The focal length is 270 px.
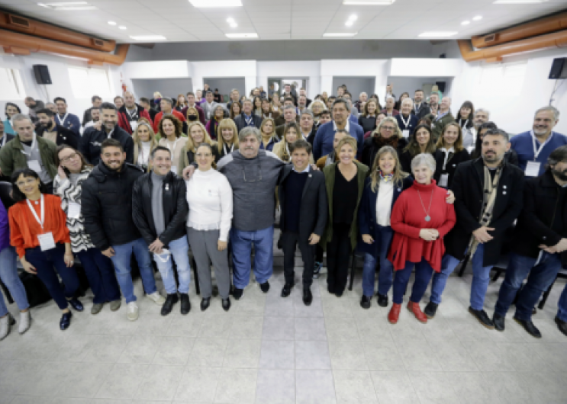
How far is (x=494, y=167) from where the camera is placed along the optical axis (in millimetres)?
2273

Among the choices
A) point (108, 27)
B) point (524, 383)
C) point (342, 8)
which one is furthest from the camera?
point (108, 27)

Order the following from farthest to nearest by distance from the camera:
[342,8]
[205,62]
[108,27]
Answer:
[205,62] → [108,27] → [342,8]

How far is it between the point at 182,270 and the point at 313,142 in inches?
91.1

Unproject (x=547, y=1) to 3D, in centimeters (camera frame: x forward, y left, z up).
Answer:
(570, -554, 421)

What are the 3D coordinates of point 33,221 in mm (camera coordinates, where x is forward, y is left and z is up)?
(2342, 2151, -168)

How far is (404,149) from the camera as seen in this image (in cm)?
307

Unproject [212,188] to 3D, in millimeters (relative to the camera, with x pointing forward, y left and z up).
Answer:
(2391, 625, 118)

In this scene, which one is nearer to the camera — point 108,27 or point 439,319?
point 439,319

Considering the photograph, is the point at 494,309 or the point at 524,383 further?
the point at 494,309

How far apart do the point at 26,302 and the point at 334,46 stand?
14632 mm

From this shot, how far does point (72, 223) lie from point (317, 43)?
13.9m

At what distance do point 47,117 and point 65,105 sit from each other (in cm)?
179

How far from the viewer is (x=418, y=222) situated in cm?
226

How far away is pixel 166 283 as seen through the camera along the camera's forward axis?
2.77 m

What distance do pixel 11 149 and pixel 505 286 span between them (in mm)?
5406

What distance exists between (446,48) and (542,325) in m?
13.5

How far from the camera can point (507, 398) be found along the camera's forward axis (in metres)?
1.95

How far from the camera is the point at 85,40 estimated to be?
830cm

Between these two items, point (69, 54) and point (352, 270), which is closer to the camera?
point (352, 270)

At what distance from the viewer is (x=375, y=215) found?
250 centimetres

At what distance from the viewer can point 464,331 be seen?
2.52 m

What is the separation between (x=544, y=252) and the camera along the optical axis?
7.72ft
